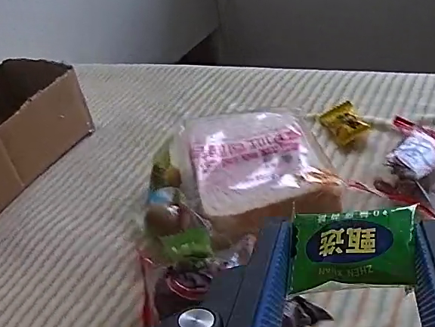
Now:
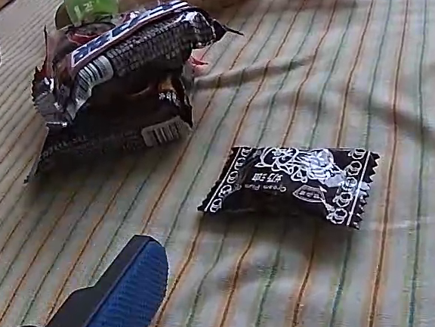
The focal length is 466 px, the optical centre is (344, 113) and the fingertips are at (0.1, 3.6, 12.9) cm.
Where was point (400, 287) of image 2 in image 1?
out of view
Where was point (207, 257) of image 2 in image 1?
out of view
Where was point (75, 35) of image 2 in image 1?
[176, 285]
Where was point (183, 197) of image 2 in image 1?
out of view
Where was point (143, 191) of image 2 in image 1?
out of view
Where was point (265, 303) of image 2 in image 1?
out of view
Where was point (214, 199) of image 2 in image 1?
out of view
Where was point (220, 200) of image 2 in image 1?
out of view
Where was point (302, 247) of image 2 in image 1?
out of view
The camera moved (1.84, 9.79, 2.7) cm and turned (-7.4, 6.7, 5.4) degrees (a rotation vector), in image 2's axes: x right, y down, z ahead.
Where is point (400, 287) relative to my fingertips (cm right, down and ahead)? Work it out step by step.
In image 1: out of view, so can't triangulate
Depth by eye ≈ 11.3 cm
Right of the camera ≈ 1.4 cm
Down from the camera ≈ 4.4 cm
Offset = (right, down, depth) − fingertips = (1.4, 4.4, 11.3) − (0.1, 3.6, 12.9) = (1.3, 0.8, -1.6) cm
Between the fingers? yes
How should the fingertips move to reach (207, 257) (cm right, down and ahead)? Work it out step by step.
In image 1: out of view, so can't triangulate
Depth by eye ≈ 12.6 cm
Right of the camera ≈ -4.0 cm
Down from the camera ≈ 4.2 cm
Offset = (right, down, depth) − fingertips = (-4.0, 4.2, 12.6) − (0.1, 3.6, 12.9) = (-4.1, 0.6, -0.3) cm
Between the fingers? maybe
